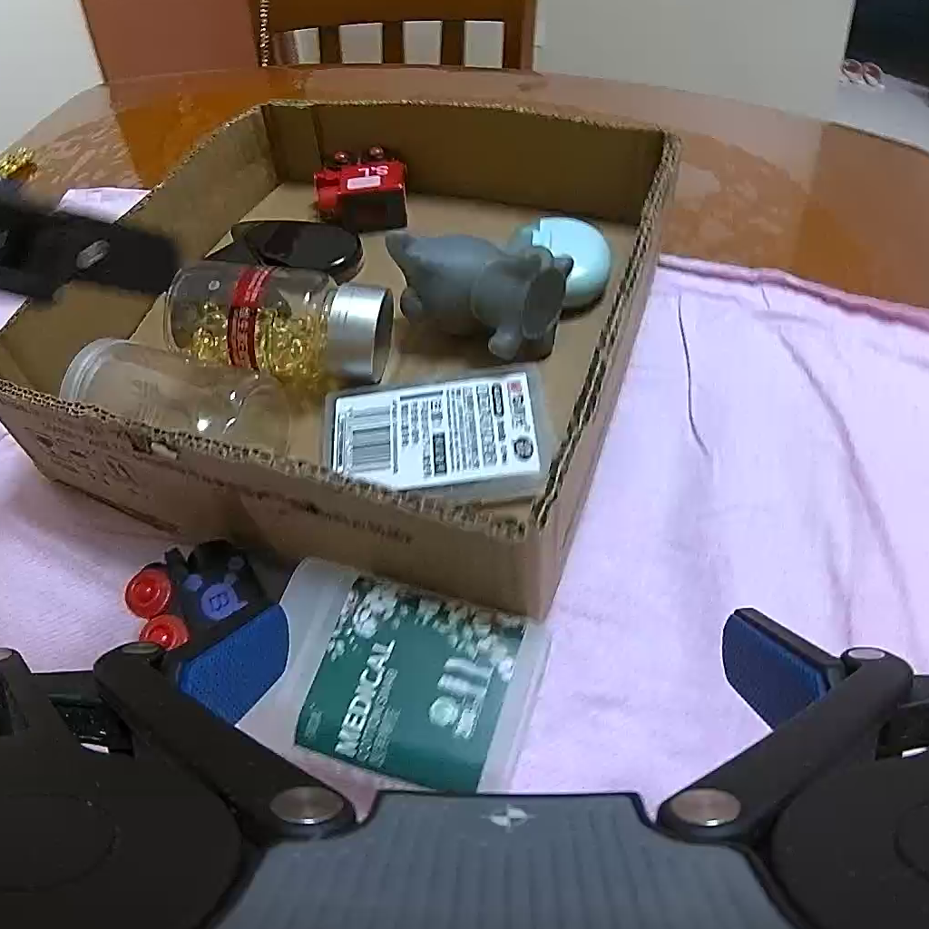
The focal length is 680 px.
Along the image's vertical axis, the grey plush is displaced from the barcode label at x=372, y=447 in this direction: up.
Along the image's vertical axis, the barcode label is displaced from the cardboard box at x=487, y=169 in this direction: down.
